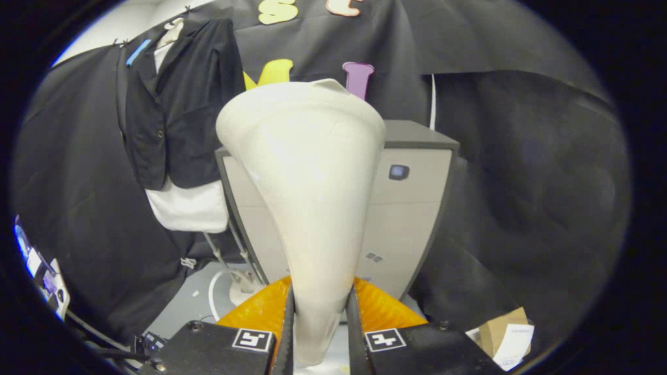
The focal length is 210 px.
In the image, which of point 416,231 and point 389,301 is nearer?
point 389,301

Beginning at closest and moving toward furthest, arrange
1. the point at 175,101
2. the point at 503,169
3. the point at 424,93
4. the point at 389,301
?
the point at 389,301, the point at 175,101, the point at 503,169, the point at 424,93

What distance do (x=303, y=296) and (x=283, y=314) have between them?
2.1cm

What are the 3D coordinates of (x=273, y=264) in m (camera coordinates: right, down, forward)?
(-0.173, 0.255, 0.561)

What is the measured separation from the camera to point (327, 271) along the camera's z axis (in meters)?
0.105

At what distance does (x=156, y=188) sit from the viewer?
0.437 meters

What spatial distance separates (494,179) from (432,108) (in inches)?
17.36

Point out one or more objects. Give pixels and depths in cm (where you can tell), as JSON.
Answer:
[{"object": "garment steamer", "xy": [309, 197]}, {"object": "white shirt", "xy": [188, 206], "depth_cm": 47.5}, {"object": "small cardboard box", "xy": [497, 333]}, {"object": "black jacket", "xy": [188, 106], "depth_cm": 38.7}, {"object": "grey cabinet", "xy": [416, 216], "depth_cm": 46.4}]

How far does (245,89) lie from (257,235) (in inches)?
17.53

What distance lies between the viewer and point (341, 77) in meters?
0.783

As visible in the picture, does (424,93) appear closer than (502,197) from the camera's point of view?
No

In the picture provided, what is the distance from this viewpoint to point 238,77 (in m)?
0.443

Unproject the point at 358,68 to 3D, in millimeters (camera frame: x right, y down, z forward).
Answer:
(111, -579, 767)

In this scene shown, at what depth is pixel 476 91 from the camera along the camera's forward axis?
540 mm

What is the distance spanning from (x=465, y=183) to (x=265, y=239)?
751 mm

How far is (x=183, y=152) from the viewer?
0.429 metres

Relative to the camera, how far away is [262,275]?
594 millimetres

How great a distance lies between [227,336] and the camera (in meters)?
0.056
